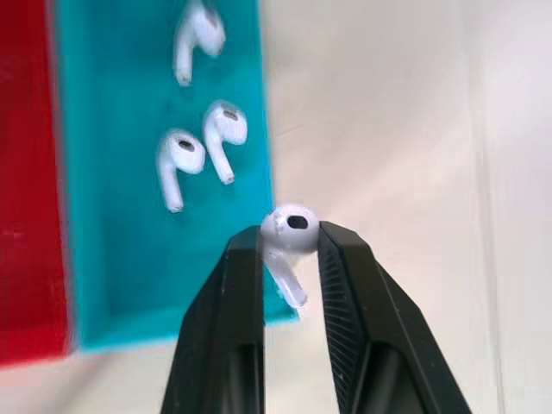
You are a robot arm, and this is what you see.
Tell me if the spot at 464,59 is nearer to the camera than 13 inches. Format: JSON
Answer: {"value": true}
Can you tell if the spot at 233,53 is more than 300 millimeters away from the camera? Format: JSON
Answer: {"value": false}
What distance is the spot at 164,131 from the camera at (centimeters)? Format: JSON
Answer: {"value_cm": 18.1}
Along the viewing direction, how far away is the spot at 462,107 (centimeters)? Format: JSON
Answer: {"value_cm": 22.8}
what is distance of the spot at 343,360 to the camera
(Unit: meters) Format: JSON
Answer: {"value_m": 0.069}
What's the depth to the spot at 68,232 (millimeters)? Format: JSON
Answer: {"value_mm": 151}
